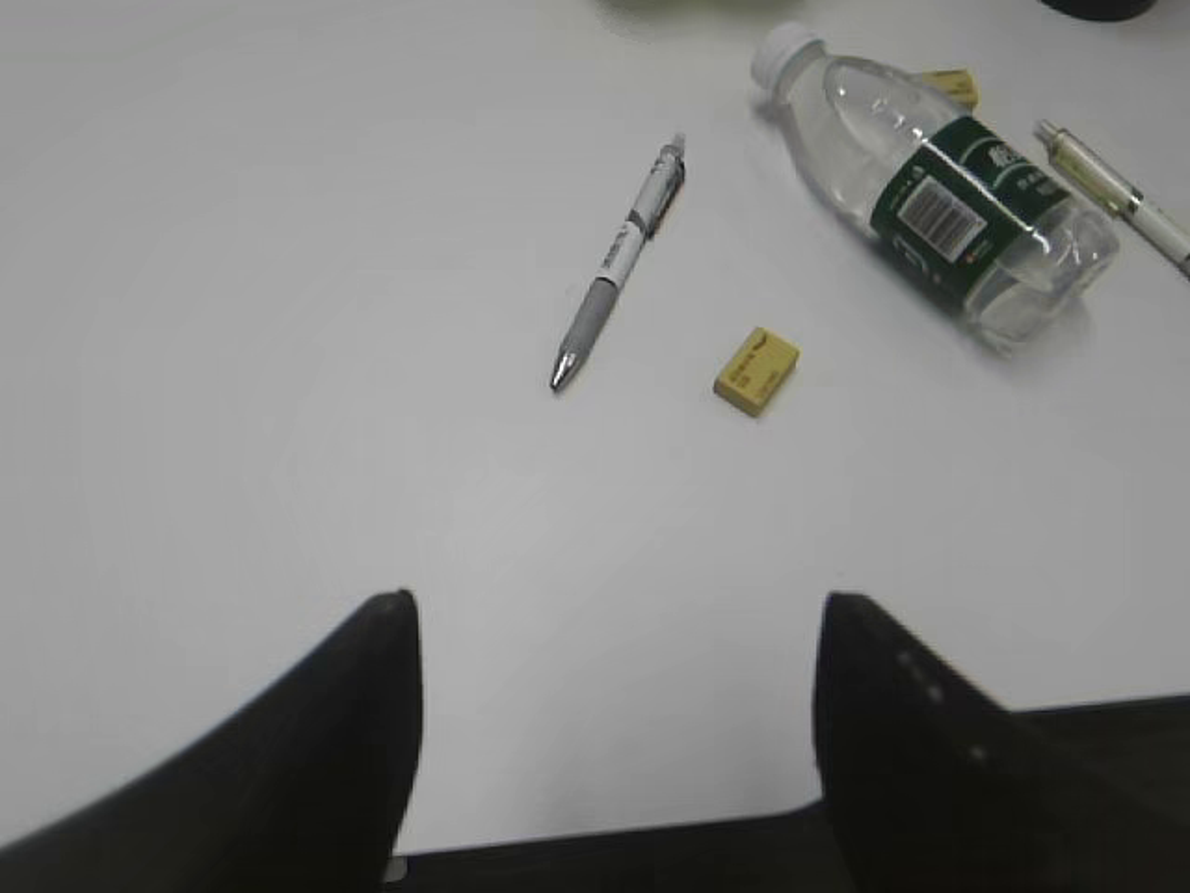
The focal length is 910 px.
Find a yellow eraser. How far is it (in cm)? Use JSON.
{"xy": [750, 380], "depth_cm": 36.8}
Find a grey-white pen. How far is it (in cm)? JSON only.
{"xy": [666, 175], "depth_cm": 41.6}
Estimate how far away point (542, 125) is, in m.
0.445
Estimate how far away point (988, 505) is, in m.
0.355
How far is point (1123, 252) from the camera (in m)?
0.412
